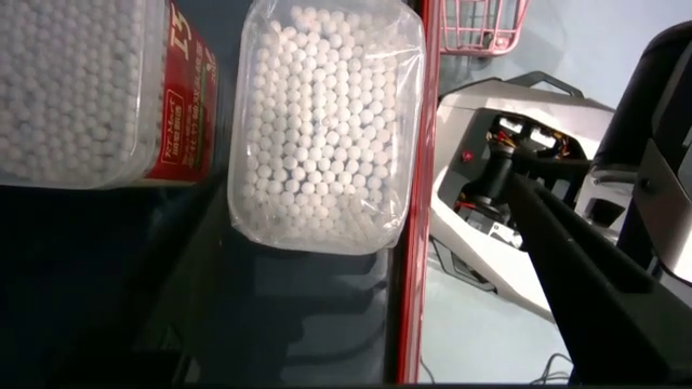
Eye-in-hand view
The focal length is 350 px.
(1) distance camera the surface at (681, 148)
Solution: around 286 mm
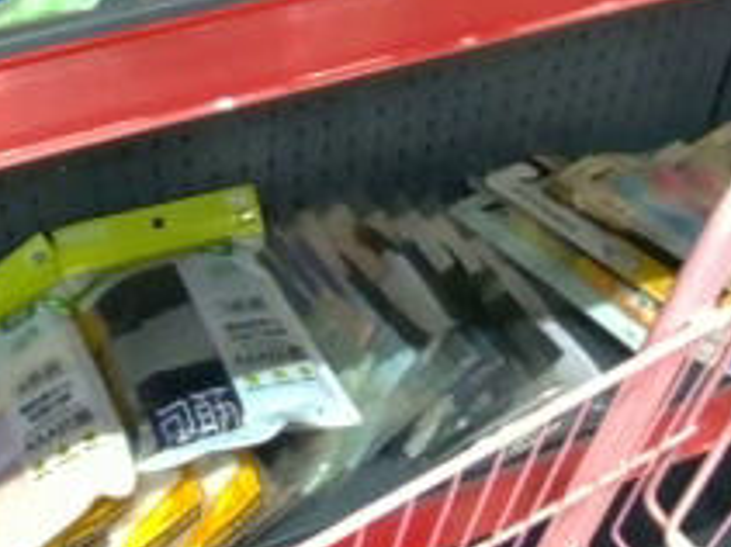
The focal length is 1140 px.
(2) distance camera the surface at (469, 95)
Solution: around 976 mm
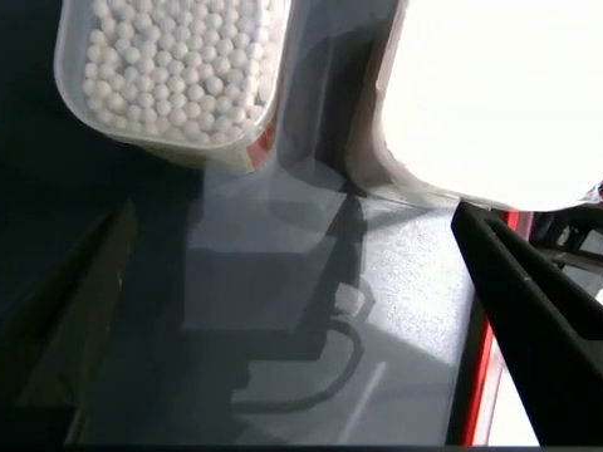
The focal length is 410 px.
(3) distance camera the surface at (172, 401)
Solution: around 183 mm
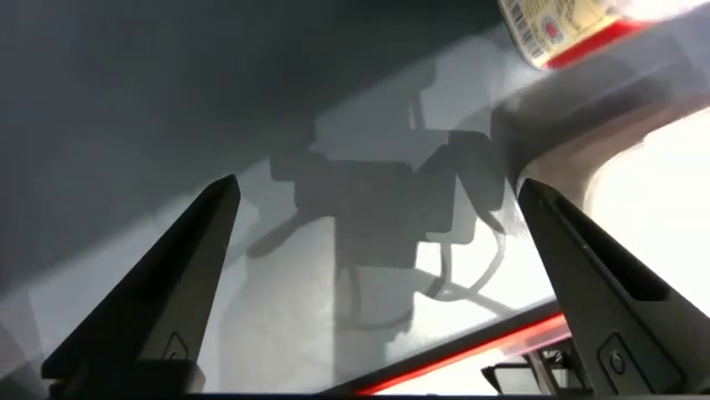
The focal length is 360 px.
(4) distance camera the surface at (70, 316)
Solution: around 212 mm
